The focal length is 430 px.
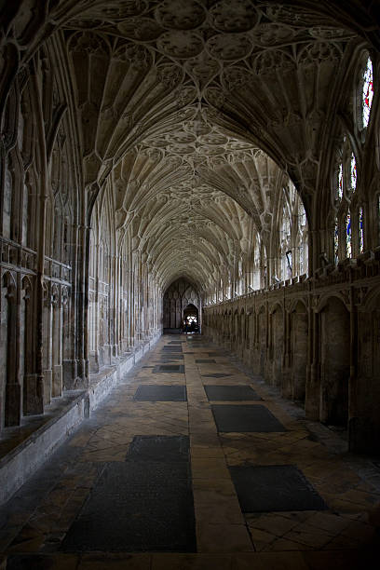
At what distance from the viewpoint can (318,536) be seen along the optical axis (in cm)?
436

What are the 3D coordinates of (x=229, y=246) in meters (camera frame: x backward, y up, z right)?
(-26.73, 2.41, 2.47)

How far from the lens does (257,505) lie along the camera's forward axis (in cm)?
507

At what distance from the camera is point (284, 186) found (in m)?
14.9

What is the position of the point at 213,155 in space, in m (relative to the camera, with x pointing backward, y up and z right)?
(-16.11, 4.89, 0.89)

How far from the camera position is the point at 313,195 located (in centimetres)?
1081

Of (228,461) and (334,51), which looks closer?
(228,461)

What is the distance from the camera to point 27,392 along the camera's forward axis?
7262 mm

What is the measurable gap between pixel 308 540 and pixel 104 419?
19.1ft

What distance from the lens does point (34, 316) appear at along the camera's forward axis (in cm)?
763

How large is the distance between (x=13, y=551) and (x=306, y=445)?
515 centimetres

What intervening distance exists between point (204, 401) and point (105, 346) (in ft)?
17.9

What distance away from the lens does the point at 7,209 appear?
681 centimetres

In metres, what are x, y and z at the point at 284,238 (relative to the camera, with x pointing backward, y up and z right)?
(-15.38, 1.65, 3.39)

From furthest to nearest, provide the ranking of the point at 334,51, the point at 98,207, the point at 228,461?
the point at 98,207
the point at 334,51
the point at 228,461

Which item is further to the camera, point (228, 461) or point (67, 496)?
point (228, 461)

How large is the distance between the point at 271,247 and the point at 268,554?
12768 millimetres

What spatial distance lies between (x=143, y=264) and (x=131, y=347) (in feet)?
29.3

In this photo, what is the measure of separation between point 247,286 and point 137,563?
18856 mm

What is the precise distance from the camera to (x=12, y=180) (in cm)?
710

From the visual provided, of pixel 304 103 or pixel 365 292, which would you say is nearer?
pixel 365 292

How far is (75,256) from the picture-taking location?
10.6 metres

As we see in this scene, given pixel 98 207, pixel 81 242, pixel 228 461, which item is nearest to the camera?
pixel 228 461
